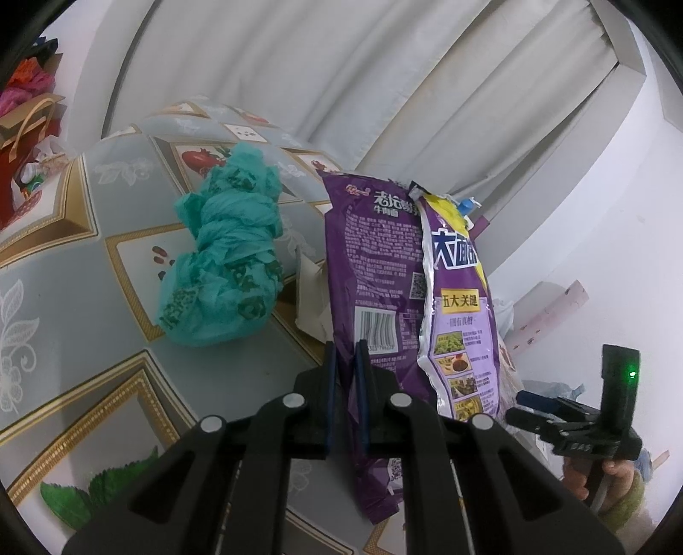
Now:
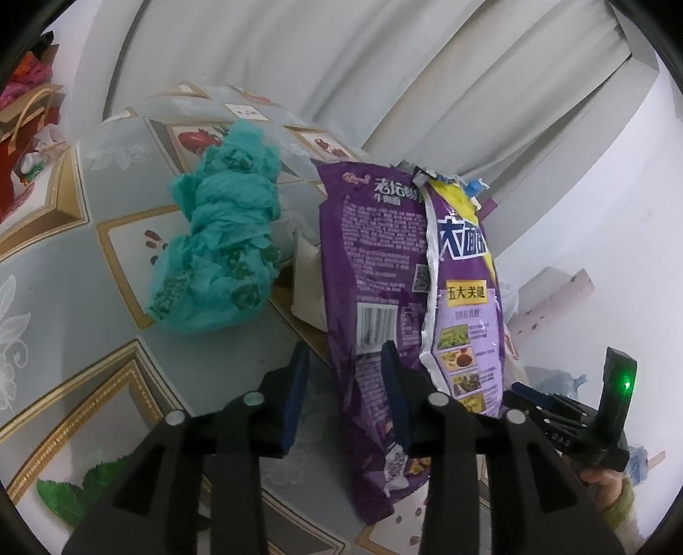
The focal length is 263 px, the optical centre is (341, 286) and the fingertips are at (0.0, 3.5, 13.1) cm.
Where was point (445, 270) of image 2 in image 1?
[440, 279]
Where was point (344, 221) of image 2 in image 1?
[346, 230]
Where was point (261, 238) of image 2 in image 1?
[265, 253]
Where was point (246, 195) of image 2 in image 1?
[250, 213]
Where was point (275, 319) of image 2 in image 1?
[278, 333]
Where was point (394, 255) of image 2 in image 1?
[392, 263]
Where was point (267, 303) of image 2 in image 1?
[271, 317]
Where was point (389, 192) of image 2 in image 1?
[387, 204]
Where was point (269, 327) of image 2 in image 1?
[273, 340]
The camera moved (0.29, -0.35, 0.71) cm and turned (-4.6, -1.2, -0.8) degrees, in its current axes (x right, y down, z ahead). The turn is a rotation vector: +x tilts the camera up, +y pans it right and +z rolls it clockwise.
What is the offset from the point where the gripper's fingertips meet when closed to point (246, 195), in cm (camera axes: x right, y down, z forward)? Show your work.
Match in image 1: (250, 213)
Lens distortion: too large to triangulate
Depth by eye ≈ 11.3 cm
Right of the camera ≈ -4.5 cm
Down from the camera ≈ -4.3 cm
From the fingertips = (right, down, depth) - fingertips = (-4.5, -4.3, 11.3) - (0.0, 3.5, 13.1) = (-4.5, -7.8, -1.8) cm
If I closed now, would that point be between the fingertips? no
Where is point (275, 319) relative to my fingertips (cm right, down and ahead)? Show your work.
Match in image 1: (278, 333)
Lens distortion: small
Corrected for the turn = (278, 333) rotated by (4.6, 1.2, 0.8) degrees = (284, 310)
Parallax in x = 284 - 275 = 9 px, too small to triangulate
Depth by eye ≈ 14.1 cm
Right of the camera ≈ -3.7 cm
Down from the camera ≈ 1.8 cm
From the fingertips = (right, down, depth) - fingertips = (-3.7, 1.8, 14.1) - (0.0, 3.5, 13.1) = (-3.7, -1.7, 1.0) cm
If I closed now, would that point be between the fingertips? maybe
